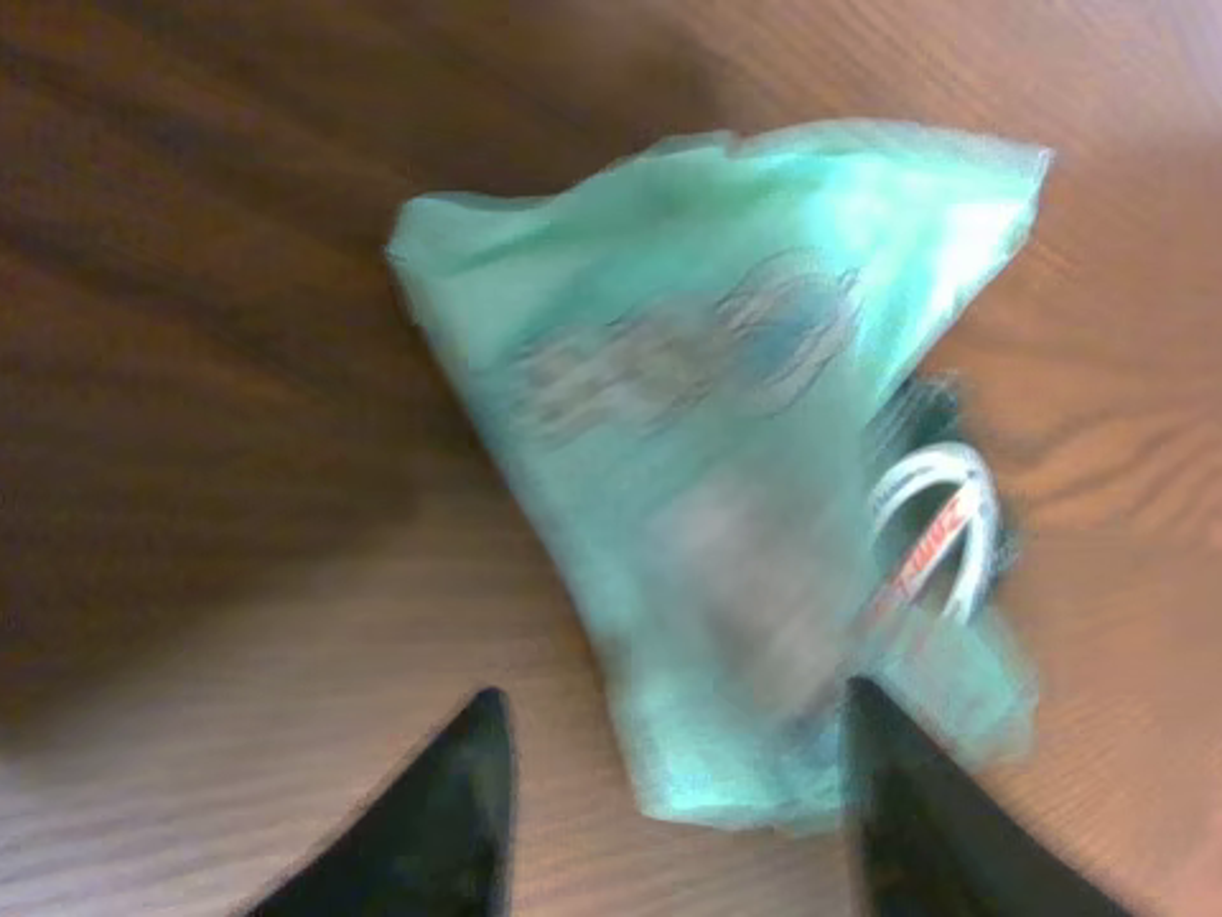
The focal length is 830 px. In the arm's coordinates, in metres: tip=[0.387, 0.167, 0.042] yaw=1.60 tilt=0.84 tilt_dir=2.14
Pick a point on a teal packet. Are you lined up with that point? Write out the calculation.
Teal packet: pixel (681, 317)
Spot straight below the gripper: (450, 665)
Error right in the picture ≈ 0.025 m
Error up in the picture ≈ 0.054 m
Picture right, in the arm's axes = (cos(yaw), sin(yaw)) = (cos(1.60), sin(1.60)) = (-0.029, 1.000)
Picture up, in the arm's axes = (-sin(yaw), cos(yaw)) = (-1.000, -0.029)
Move = error right × picture right + error up × picture up = 0.025 × (-0.029, 1.000) + 0.054 × (-1.000, -0.029) = (-0.055, 0.023) m
Goal = tip + move = (0.387, 0.167) + (-0.055, 0.023) = (0.332, 0.190) m
Distance to move = √((-0.055)² + 0.023²) = 0.060 m
Lined up (within 0.02 m)? 0.060 ≥ 0.02, so no
